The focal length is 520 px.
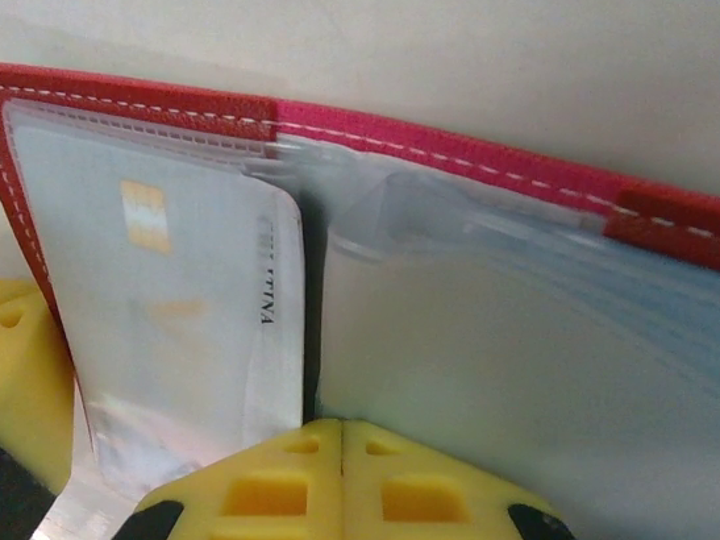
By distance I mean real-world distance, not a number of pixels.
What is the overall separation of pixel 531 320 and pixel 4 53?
0.098 metres

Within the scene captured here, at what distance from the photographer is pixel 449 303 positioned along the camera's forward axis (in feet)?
0.230

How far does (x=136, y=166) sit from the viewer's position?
0.250ft

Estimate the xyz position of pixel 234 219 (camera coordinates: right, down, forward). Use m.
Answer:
(-0.018, -0.007, 0.073)

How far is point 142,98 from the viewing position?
72 mm

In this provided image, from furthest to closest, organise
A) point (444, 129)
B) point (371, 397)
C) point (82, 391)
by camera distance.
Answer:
point (82, 391), point (371, 397), point (444, 129)

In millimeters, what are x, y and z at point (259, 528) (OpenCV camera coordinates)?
(-11, 30, 59)

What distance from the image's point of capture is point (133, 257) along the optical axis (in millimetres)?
85

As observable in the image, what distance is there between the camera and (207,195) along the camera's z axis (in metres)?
0.073

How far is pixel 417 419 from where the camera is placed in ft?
0.276

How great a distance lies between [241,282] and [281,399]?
23 mm

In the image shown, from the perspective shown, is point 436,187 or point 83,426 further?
point 83,426

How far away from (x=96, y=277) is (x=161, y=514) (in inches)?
1.90

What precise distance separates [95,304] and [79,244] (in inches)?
0.53

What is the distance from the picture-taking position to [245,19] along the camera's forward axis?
0.065 meters

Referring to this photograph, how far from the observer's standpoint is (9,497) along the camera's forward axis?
95mm

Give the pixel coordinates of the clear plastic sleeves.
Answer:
[485,339]
